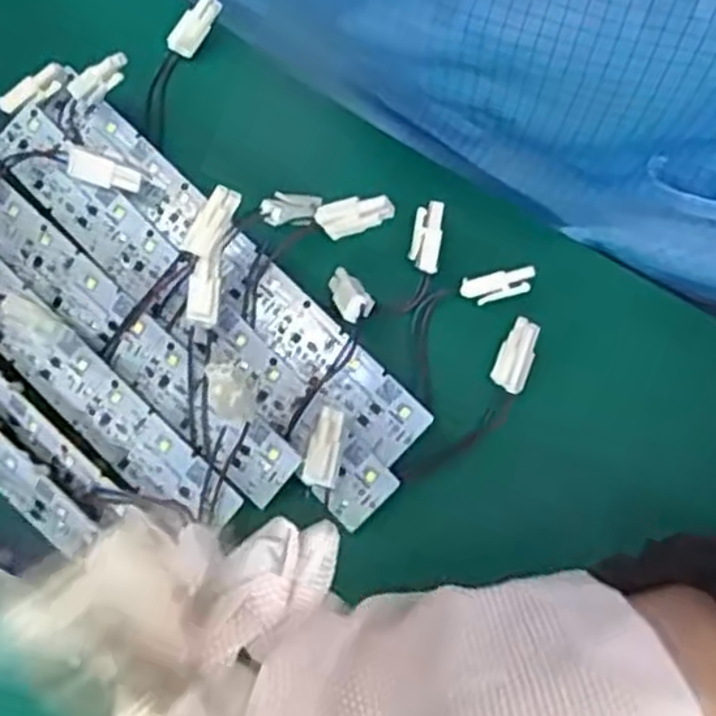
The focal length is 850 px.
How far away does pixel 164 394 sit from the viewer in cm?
29.5

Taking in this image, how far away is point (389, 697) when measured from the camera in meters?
0.206

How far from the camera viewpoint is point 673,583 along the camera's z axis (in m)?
0.227

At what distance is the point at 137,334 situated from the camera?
0.295 meters

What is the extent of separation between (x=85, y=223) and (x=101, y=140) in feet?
0.115

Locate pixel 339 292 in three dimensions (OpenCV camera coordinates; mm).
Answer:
(-7, -24, 305)

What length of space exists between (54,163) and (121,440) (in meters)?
0.105

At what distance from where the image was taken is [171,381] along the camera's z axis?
0.294 m

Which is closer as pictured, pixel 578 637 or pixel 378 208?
pixel 578 637

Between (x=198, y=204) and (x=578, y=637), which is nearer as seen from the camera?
(x=578, y=637)

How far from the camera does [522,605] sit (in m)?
0.214

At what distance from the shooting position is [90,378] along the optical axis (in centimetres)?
29.3

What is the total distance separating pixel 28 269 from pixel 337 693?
18.5cm

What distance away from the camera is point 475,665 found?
20.3cm

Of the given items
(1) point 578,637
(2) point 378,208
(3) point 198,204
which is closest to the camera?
(1) point 578,637

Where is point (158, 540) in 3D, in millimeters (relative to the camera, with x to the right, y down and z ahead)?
(-64, 58, 276)

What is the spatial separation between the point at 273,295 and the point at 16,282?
0.093 meters

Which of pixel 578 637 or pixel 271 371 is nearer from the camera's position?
pixel 578 637

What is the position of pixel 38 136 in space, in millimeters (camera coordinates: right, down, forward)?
(-119, -82, 306)

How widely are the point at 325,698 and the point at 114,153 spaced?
20.6 cm

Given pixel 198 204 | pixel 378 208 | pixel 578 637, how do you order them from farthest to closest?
pixel 198 204 > pixel 378 208 > pixel 578 637

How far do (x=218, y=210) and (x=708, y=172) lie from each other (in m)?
0.167

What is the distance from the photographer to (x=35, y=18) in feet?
1.269
